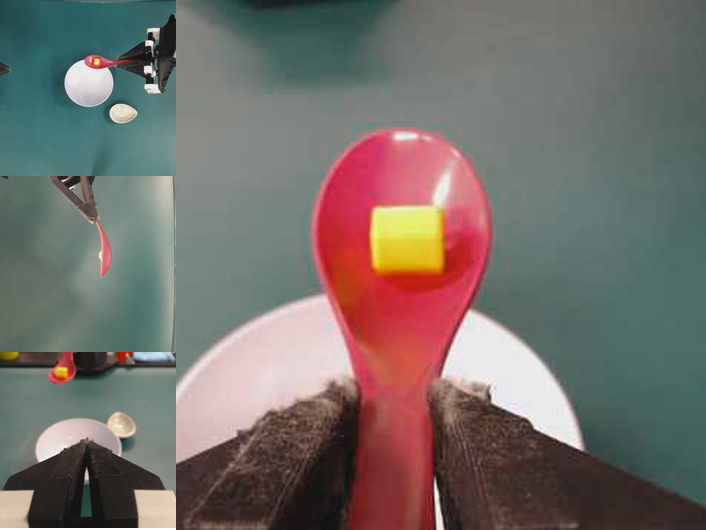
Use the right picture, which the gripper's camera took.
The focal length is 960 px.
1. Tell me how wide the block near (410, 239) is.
~0.5 inches
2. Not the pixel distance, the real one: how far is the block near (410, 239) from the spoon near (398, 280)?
~0.3 inches
